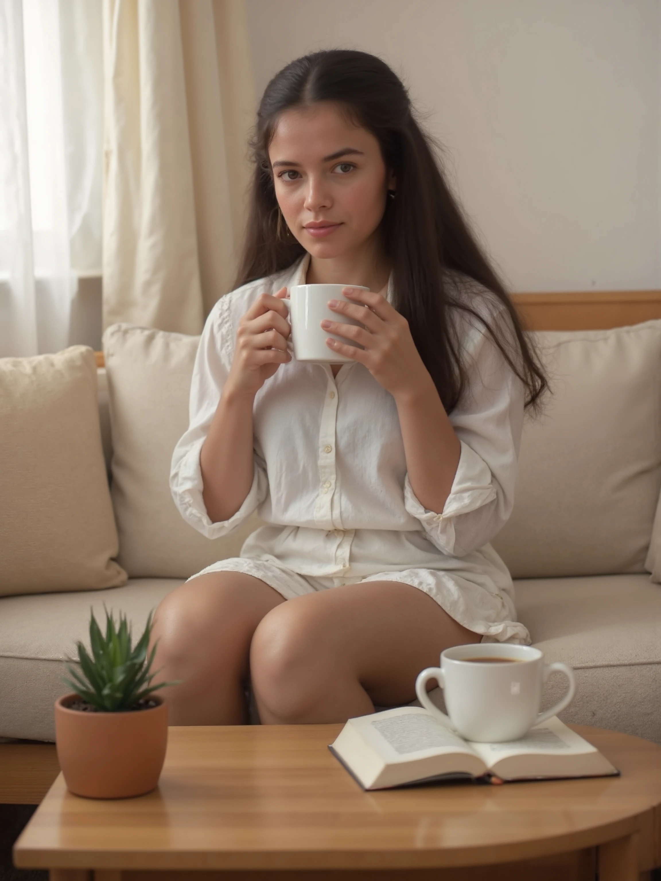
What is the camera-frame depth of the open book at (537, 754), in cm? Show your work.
Edge pixels: (332, 750), (580, 736)
True span across the line of sight ≈ 21.9 cm
Apparent span = √((580 - 332)² + (750 - 736)²) = 248 px
Focal length ≈ 1870 px
Distance = focal length · true span / apparent span = 1870 · 21.9 / 248 = 165.1 cm
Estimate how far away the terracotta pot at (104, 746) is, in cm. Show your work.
Edge pixels: (56, 746), (166, 746)
True span across the line of sight ≈ 9.5 cm
Apparent span = 166 - 56 = 110 px
Distance = focal length · true span / apparent span = 1870 · 9.5 / 110 = 161.5 cm
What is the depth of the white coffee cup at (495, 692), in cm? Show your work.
Edge pixels: (415, 688), (574, 694)
True span across the line of sight ≈ 14.1 cm
Apparent span = √((574 - 415)² + (694 - 688)²) = 159 px
Distance = focal length · true span / apparent span = 1870 · 14.1 / 159 = 165.8 cm
